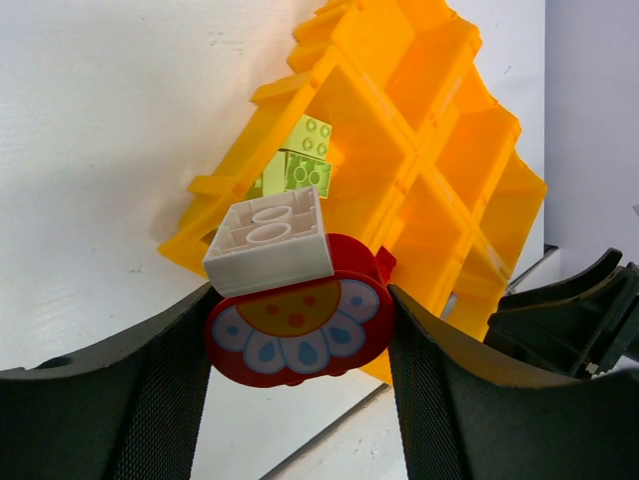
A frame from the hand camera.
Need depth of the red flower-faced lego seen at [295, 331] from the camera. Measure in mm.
approx. 117 millimetres
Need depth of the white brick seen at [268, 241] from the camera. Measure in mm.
approx. 105 millimetres
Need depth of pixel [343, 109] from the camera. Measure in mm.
approx. 311 millimetres
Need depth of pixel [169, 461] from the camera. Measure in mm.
approx. 98 millimetres
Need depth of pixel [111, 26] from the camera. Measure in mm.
approx. 246 millimetres
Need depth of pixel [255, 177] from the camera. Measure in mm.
approx. 239 millimetres
